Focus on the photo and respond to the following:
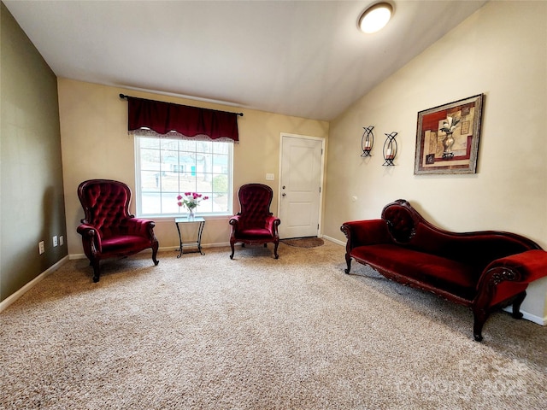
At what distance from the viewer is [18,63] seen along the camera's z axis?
2191 millimetres

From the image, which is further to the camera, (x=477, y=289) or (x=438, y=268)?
(x=438, y=268)

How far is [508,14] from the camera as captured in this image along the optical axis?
6.82 ft

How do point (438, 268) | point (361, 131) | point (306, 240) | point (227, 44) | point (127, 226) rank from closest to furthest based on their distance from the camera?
point (438, 268)
point (227, 44)
point (127, 226)
point (361, 131)
point (306, 240)

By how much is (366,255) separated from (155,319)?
86.6 inches

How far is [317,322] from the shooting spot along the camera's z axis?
74.1 inches

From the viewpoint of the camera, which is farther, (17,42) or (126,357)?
(17,42)

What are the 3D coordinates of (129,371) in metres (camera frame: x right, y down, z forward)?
(-0.86, 0.99, 1.36)

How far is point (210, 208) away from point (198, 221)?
1.72 ft

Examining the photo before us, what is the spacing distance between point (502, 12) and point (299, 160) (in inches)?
116

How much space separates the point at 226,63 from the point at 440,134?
2.72 m

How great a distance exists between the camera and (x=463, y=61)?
95.0 inches

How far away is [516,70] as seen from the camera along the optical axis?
2035 mm

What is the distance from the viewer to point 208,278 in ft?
8.81

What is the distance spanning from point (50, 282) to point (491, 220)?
4.56 metres

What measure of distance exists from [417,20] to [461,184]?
5.93 ft

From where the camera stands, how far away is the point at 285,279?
2.68m

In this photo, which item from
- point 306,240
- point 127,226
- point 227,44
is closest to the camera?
point 227,44

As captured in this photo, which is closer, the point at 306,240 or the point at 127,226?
the point at 127,226

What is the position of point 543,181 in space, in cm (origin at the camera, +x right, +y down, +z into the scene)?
(223, -19, 189)

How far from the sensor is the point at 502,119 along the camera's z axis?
6.97 feet

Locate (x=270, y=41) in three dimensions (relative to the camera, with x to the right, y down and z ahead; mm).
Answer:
(-34, -1863, 2598)

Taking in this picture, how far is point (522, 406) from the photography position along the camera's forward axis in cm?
122
